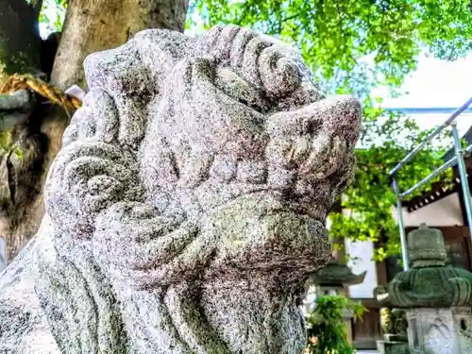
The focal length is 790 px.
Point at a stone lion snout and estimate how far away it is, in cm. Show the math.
Position in the image: (315, 138)
Endpoints: (267, 159), (361, 116)
Size in the image = sqrt((361 - 267)^2 + (159 - 116)^2) = 103 px
Physical size ≈ 12.8 cm
Depth = focal length * physical size / size in the image = 790 * 12.8 / 103 = 98.2 cm
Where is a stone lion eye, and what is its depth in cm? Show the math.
Position in the image: (241, 90)
Endpoints: (216, 72), (268, 109)
Size in the image = sqrt((268 - 216)^2 + (109 - 72)^2) = 64 px
Physical size ≈ 8.1 cm
Depth = focal length * physical size / size in the image = 790 * 8.1 / 64 = 100.0 cm
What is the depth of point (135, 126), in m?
1.032
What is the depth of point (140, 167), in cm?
101.9
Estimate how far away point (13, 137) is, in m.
1.466
